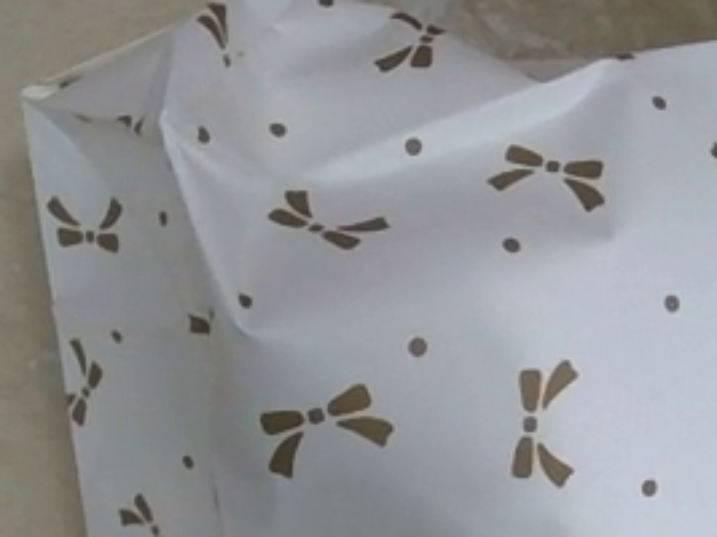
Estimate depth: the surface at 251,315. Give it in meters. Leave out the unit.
0.153

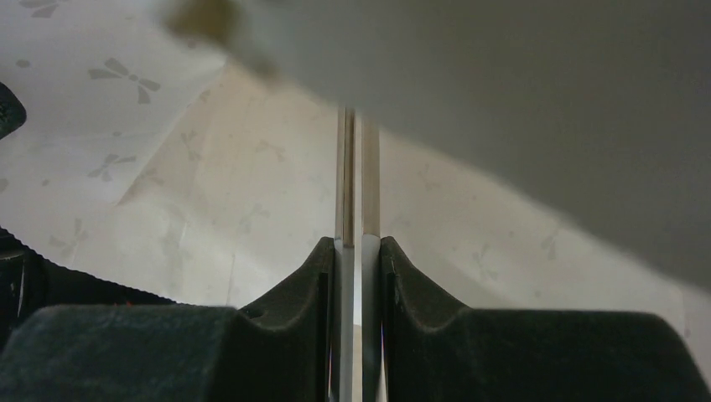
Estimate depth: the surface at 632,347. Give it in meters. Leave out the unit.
0.032

